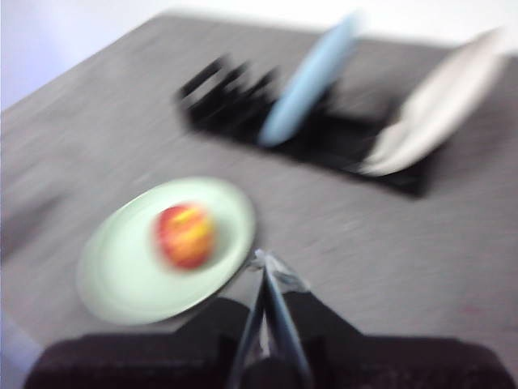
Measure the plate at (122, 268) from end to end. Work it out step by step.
Physical size ≈ 23.9 cm
Opposite edges: (84, 301), (249, 200)
Size in pixels = √((249 − 84)² + (301 − 200)²) = 193 px
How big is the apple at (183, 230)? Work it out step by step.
Physical size ≈ 7.8 cm
Opposite edges: (176, 204), (195, 268)
Size in pixels = √((195 − 176)² + (268 − 204)²) = 67 px
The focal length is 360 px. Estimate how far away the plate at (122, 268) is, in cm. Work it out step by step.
Distance from the camera = focal length × physical size ÷ size in pixels = 360 × 23.9 ÷ 193 = 44.6 cm
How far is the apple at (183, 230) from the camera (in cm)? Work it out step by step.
Distance from the camera = focal length × physical size ÷ size in pixels = 360 × 7.8 ÷ 67 = 41.9 cm
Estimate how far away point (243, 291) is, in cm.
10.1
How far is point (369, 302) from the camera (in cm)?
39.1
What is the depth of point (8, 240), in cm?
51.5
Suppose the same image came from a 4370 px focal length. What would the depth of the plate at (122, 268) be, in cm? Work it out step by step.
Distance from the camera = focal length × physical size ÷ size in pixels = 4370 × 23.9 ÷ 193 = 541.2 cm
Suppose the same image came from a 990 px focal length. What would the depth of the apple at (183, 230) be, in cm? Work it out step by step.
Distance from the camera = focal length × physical size ÷ size in pixels = 990 × 7.8 ÷ 67 = 115.3 cm
